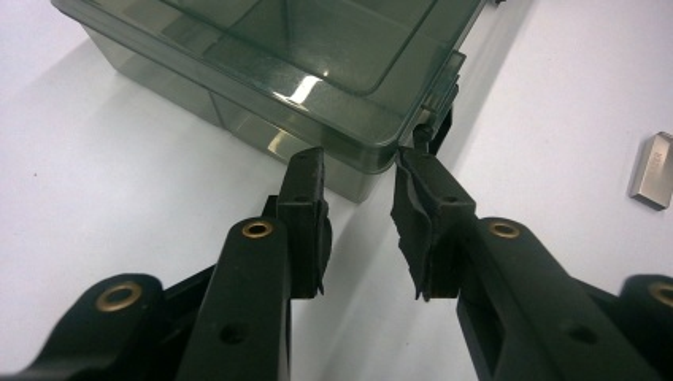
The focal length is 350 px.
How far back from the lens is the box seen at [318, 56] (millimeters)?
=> 107 millimeters
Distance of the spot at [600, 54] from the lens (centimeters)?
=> 17.7 centimeters
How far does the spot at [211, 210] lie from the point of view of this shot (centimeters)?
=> 12.8 centimeters
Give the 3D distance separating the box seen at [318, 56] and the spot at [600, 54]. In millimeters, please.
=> 161 millimeters
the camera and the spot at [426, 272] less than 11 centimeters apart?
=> yes
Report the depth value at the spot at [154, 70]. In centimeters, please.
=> 12.8 centimeters
